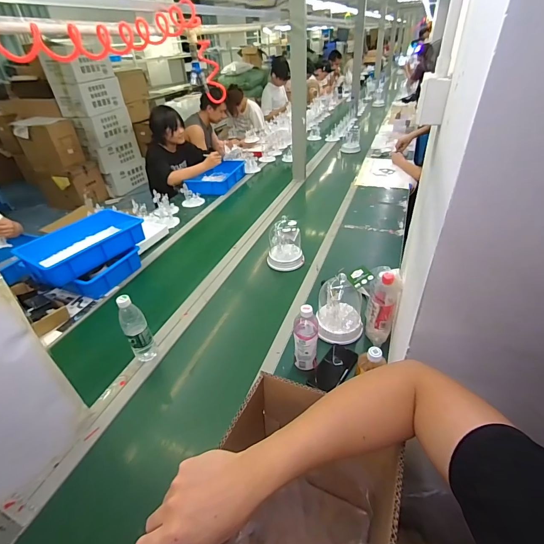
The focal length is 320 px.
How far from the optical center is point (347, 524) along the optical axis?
1.904ft

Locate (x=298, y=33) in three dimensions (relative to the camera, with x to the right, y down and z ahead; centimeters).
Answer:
(13.7, -125.2, 168.2)

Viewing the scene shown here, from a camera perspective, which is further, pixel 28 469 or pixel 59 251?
pixel 59 251

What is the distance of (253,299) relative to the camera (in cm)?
132.9

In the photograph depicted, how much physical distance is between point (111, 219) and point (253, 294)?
0.75m

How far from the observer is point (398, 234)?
1.48m

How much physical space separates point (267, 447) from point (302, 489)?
0.32 metres

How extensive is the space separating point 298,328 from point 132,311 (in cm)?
46.0

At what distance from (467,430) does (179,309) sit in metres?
0.99

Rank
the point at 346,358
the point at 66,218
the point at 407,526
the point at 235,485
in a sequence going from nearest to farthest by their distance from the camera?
1. the point at 235,485
2. the point at 407,526
3. the point at 346,358
4. the point at 66,218

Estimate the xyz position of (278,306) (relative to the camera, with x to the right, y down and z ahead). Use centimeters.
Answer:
(2.6, 14.2, 134.1)

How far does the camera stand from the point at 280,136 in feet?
8.92

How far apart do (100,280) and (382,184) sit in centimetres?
160.4

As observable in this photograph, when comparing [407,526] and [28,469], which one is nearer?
[28,469]

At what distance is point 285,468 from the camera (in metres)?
0.34

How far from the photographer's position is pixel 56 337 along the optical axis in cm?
107.9

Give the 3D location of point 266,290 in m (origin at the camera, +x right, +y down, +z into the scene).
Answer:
(-0.025, 0.079, 1.337)

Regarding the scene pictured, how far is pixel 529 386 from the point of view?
0.53 metres

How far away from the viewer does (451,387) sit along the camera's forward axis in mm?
353

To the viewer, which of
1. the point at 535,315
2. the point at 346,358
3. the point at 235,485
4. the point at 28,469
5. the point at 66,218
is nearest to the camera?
the point at 235,485

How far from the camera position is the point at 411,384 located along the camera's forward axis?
36.9 centimetres

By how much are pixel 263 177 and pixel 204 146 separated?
576mm

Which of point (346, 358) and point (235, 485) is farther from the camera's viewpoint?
point (346, 358)
